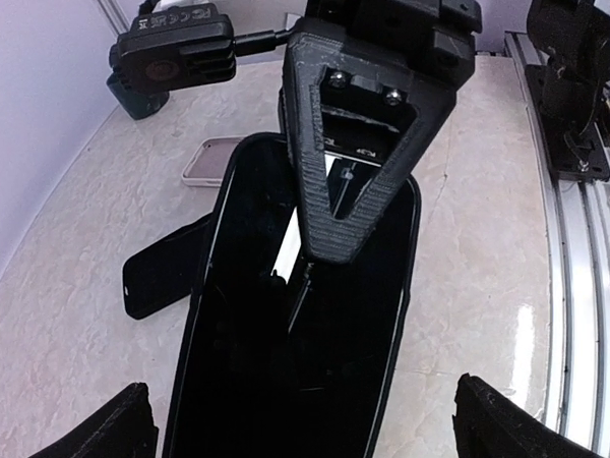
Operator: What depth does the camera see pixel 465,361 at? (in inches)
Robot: 8.9 inches
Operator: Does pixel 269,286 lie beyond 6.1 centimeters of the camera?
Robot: Yes
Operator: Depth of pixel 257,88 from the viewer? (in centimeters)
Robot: 50.4 centimeters
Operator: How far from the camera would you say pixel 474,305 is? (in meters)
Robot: 0.247 meters
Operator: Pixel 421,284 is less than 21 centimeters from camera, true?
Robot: No
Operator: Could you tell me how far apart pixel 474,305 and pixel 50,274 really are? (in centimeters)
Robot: 49.5 centimeters
